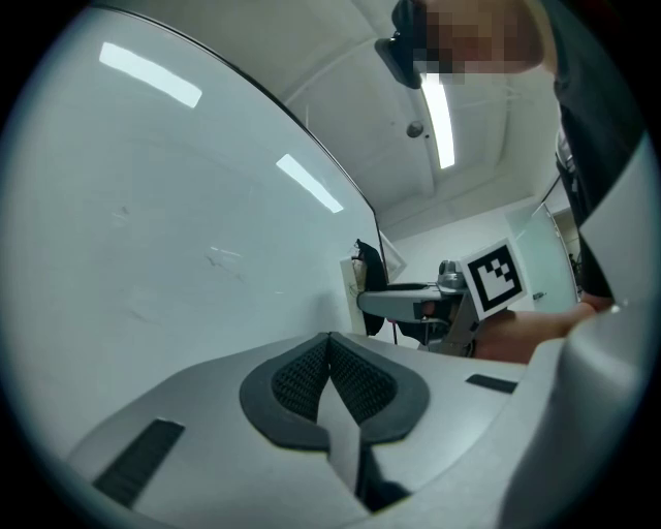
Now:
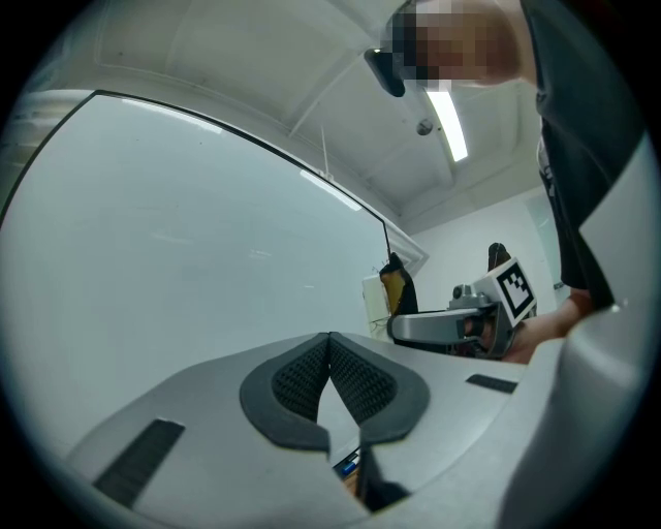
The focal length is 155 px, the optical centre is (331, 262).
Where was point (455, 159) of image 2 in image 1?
[442, 166]
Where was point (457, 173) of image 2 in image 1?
[438, 183]
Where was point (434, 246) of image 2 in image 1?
[410, 255]
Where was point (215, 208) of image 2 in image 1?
out of view
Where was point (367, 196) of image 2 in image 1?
hidden
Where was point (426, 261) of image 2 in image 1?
[403, 270]
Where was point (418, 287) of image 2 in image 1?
hidden
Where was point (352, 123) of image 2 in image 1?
[340, 117]
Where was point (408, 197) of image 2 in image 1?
[387, 204]
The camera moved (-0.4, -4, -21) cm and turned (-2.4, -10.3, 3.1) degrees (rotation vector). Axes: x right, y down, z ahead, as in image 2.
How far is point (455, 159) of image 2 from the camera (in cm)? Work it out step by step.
Same point in image 1: (442, 166)
Lens distortion: too large to triangulate
Depth by eye ≈ 143.1 cm
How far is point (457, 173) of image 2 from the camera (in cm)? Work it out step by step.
Same point in image 1: (438, 183)
Lens distortion: too large to triangulate
Depth by eye ≈ 230.2 cm
